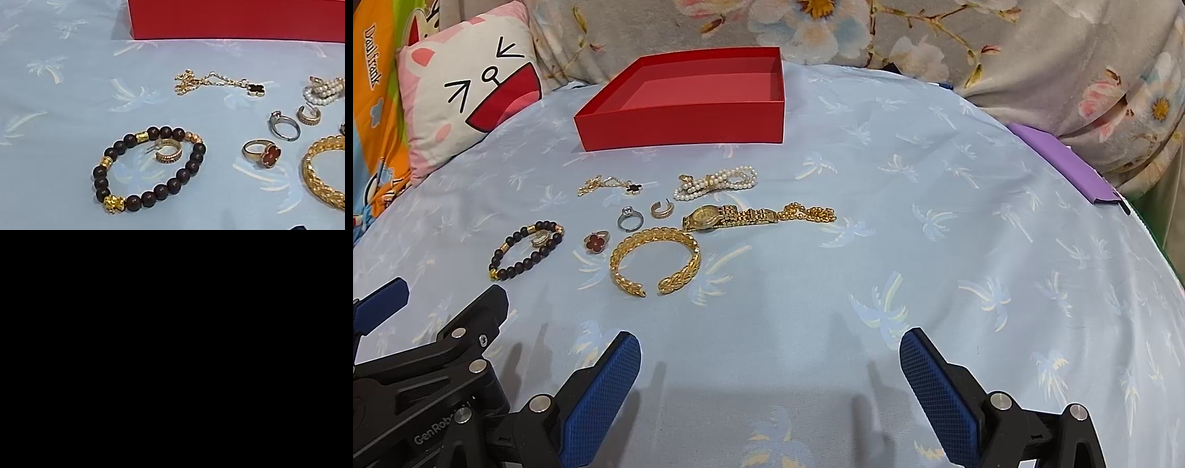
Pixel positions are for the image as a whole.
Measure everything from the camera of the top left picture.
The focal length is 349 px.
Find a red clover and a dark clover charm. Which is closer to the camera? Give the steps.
Red clover: at (263, 151), depth ≈ 20.5 cm
Dark clover charm: at (222, 85), depth ≈ 26.4 cm
Depths: 20.5 < 26.4
Closer: red clover
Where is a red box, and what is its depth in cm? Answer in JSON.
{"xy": [247, 20], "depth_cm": 31.0}
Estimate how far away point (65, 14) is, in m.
0.418
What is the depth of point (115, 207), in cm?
18.0
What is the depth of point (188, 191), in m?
0.187
